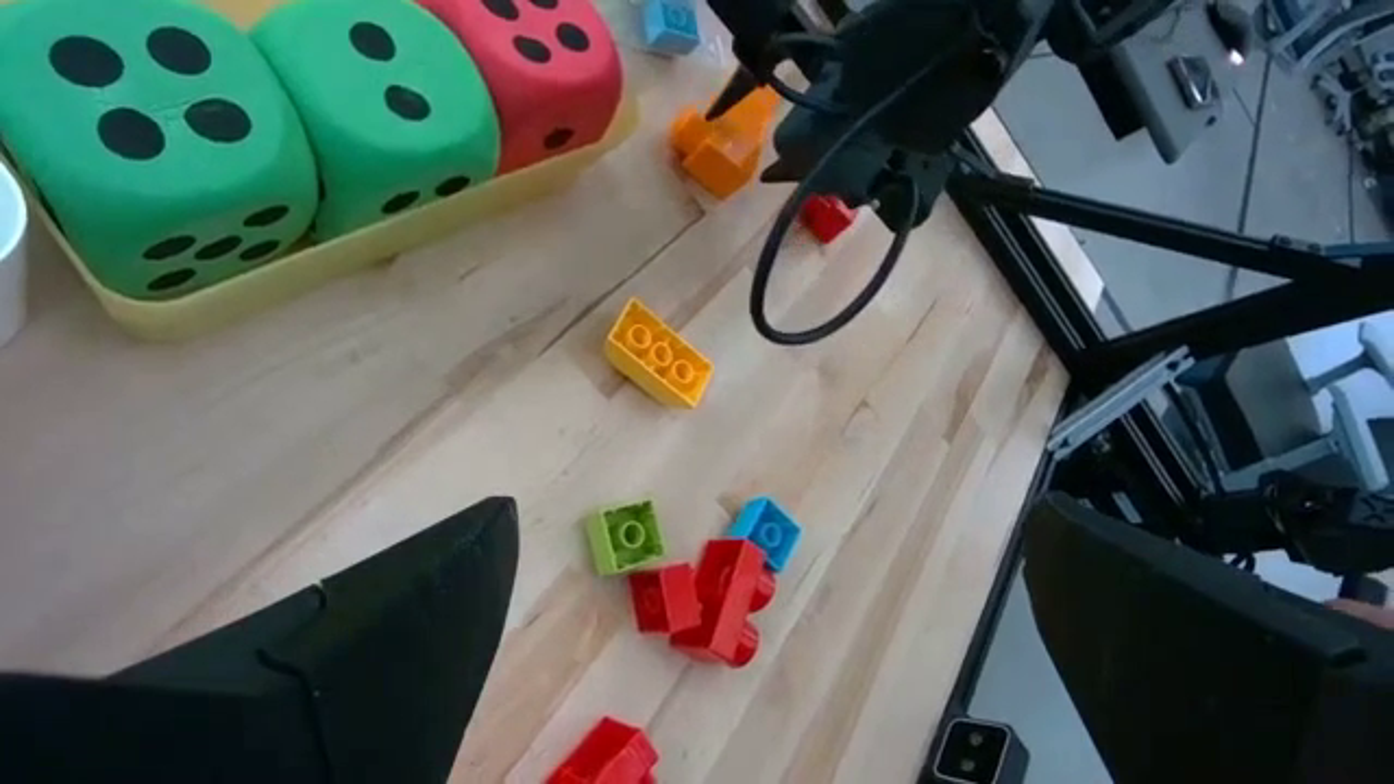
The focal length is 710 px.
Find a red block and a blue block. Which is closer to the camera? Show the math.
Red block: at (539, 44), depth ≈ 31.8 cm
Blue block: at (767, 525), depth ≈ 40.9 cm
Depths: 31.8 < 40.9
Closer to the camera: red block
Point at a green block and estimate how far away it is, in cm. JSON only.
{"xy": [371, 62], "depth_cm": 27.3}
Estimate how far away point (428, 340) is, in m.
0.344
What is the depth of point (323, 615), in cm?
6.9
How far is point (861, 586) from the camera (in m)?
0.469
